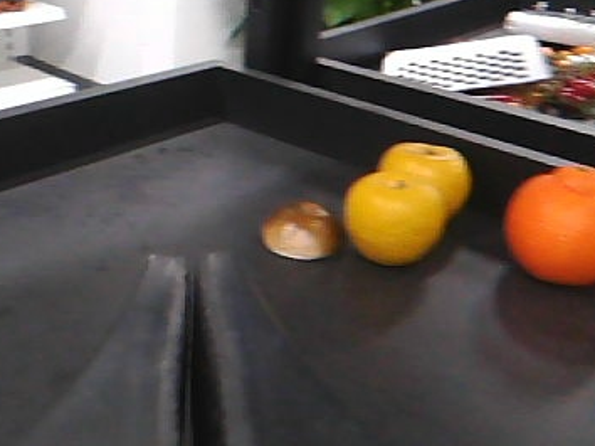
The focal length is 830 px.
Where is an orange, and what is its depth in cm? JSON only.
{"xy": [568, 224], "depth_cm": 66.7}
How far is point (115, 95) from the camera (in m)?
0.937
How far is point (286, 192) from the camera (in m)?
0.857
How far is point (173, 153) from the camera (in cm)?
94.3
